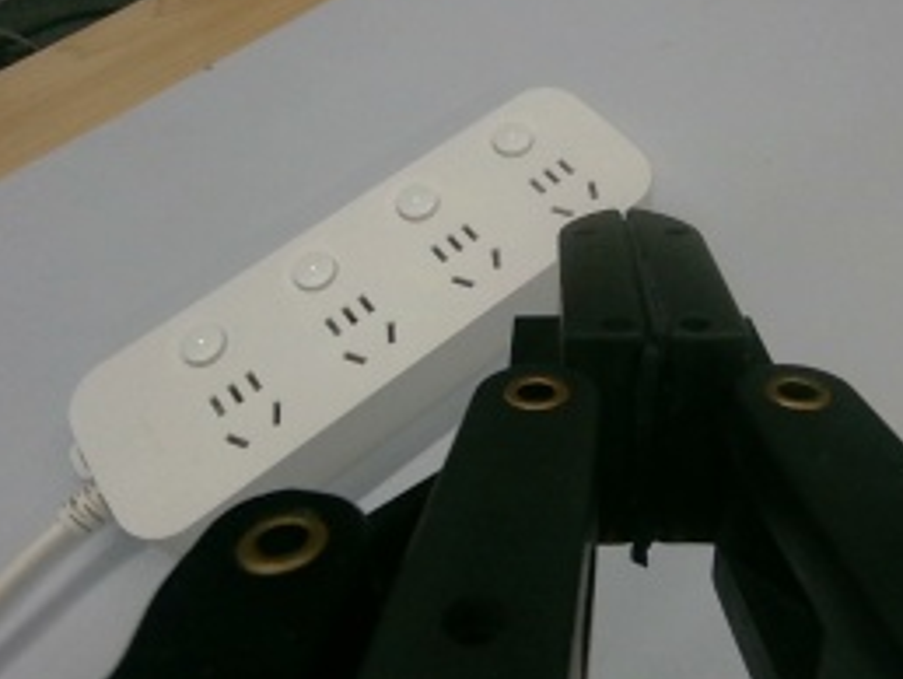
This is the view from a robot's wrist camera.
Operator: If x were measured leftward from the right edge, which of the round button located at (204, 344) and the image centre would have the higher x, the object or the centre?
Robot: the object
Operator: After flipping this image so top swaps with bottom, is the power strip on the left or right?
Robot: left
